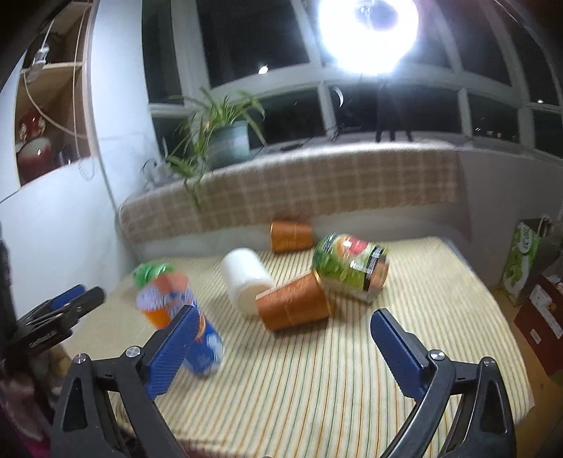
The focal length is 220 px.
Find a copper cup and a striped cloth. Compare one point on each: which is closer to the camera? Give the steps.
Copper cup: pixel (298, 302), depth ≈ 25.5 cm
Striped cloth: pixel (311, 390), depth ≈ 19.4 cm
Comparison: 19.4 < 25.5
Closer to the camera: striped cloth
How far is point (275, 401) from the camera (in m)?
0.19
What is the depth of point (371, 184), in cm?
40.5
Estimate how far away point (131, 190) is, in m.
0.60
